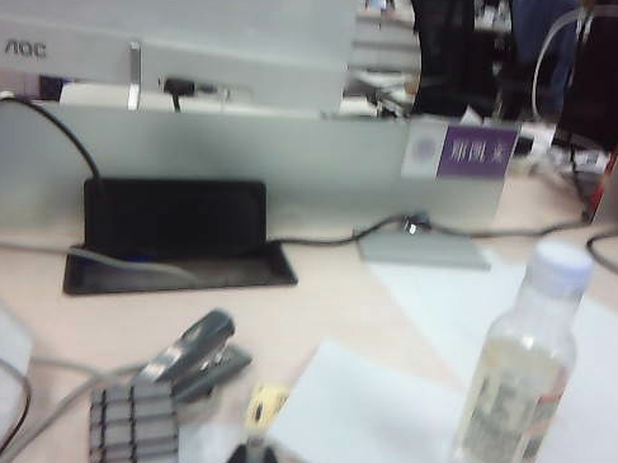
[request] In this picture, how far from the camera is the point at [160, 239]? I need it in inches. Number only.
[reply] 28.5
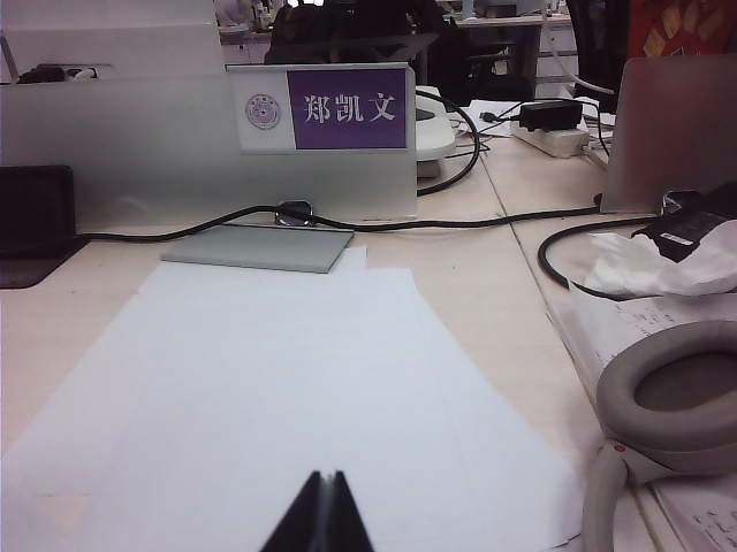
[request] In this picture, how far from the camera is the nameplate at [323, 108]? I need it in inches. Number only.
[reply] 21.4
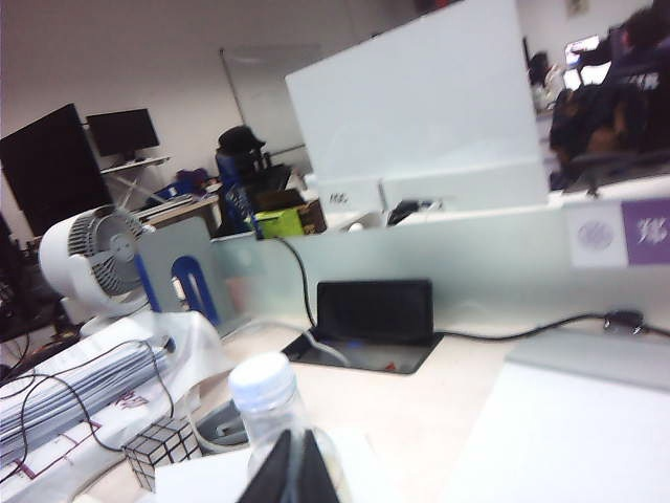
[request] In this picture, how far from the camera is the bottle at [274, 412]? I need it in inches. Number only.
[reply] 11.7
